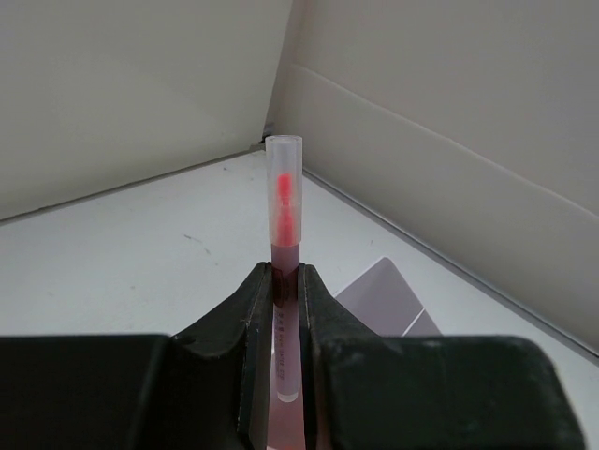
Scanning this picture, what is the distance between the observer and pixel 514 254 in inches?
21.45

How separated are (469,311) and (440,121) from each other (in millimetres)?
275

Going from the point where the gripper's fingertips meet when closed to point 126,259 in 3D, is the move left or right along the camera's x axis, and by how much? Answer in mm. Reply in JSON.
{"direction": "left", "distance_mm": 180}

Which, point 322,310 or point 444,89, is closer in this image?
point 322,310

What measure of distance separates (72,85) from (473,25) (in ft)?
1.59

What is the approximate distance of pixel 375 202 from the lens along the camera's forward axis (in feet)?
2.14

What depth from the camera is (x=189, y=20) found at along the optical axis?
43.5 centimetres

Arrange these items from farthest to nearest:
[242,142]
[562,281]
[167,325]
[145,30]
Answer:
[242,142] > [562,281] > [145,30] > [167,325]

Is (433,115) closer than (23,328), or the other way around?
(23,328)

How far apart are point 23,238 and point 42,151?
9.5 centimetres

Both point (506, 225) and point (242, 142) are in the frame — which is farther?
point (242, 142)

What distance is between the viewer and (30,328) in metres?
0.30

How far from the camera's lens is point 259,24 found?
1.726 ft

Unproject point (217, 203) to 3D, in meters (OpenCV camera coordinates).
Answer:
(-0.117, -0.036, 0.505)

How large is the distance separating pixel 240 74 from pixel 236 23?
7.4 centimetres

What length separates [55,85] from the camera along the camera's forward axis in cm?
36.3

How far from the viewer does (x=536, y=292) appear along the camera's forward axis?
0.55m

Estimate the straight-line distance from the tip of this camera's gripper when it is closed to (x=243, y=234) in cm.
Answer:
32.7

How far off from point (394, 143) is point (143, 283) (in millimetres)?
430

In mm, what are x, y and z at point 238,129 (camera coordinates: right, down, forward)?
(-109, -171, 624)

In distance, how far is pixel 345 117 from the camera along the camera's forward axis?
0.63 m

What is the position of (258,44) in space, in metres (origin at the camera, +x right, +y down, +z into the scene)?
(-0.065, -0.279, 0.546)

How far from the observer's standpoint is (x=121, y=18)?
1.227ft

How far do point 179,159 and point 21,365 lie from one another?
557 millimetres

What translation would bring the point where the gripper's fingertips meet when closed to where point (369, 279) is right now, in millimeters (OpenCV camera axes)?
(59, 23, 139)

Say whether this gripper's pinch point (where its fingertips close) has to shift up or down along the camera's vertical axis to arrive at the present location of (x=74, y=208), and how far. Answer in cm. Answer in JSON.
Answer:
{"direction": "up", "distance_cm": 4.1}

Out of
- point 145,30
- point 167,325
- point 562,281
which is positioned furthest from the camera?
point 562,281
